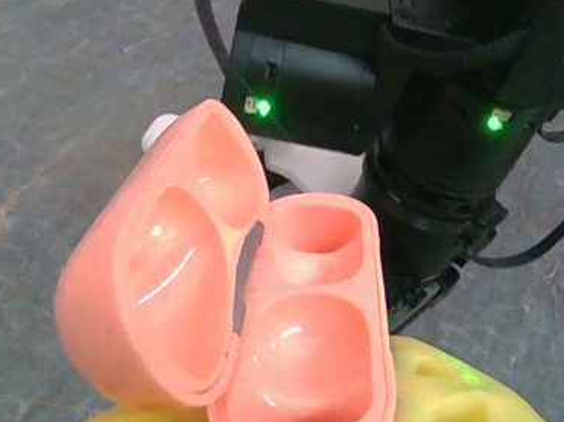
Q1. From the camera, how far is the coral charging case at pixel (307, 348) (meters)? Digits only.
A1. 0.080

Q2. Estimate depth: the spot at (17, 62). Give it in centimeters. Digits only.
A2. 53.0

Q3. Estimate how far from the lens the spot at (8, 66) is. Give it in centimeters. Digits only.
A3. 52.7

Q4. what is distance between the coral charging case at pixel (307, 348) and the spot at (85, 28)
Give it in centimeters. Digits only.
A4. 57.1

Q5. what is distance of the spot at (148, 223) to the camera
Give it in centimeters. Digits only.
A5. 7.1

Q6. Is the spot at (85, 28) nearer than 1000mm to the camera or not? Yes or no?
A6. Yes.

